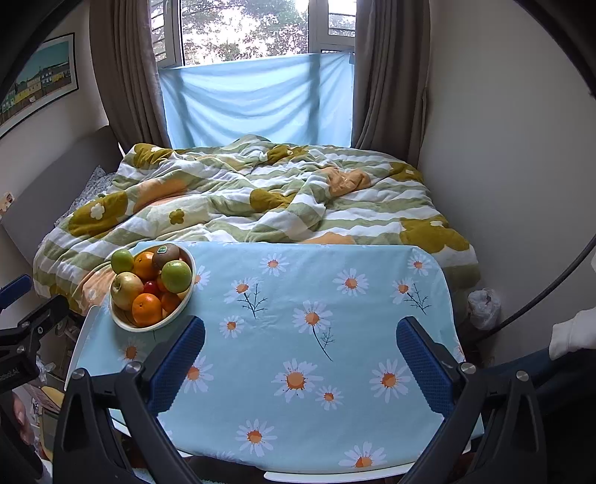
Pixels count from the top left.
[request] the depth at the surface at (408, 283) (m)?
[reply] Depth: 0.391 meters.
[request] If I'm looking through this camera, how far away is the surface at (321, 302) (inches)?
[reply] The camera is 14.7 inches from the surface at (321, 302).
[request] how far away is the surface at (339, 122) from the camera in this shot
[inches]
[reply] Estimated at 53.4 inches.
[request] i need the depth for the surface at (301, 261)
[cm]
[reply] Estimated at 43.2 centimeters.
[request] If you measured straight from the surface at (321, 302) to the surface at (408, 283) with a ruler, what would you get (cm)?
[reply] About 17.0 centimeters.
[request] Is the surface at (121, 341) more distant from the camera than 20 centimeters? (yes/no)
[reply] yes
